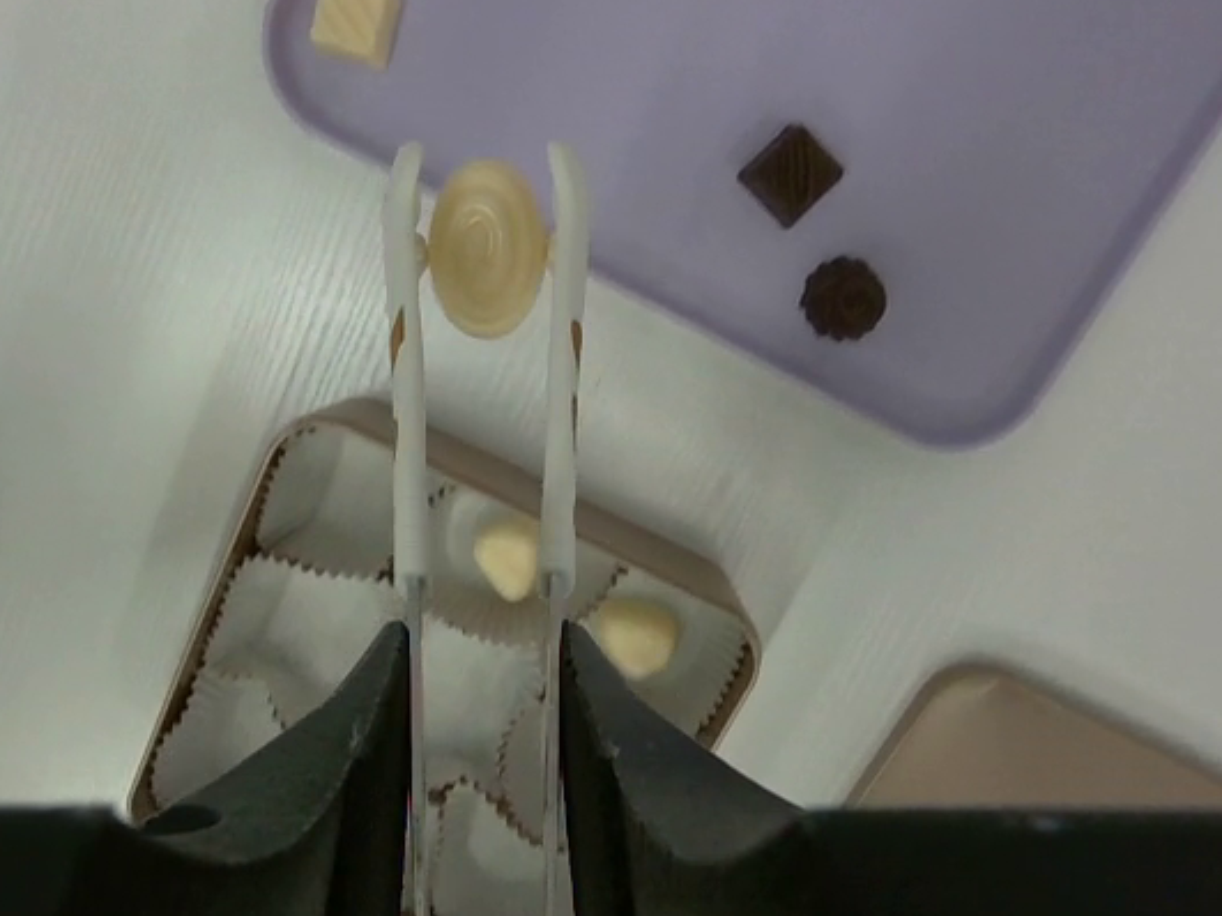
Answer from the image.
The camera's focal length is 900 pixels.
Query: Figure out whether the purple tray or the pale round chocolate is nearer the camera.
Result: the pale round chocolate
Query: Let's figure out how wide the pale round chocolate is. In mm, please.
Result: 24 mm
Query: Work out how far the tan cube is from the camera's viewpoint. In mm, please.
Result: 306 mm
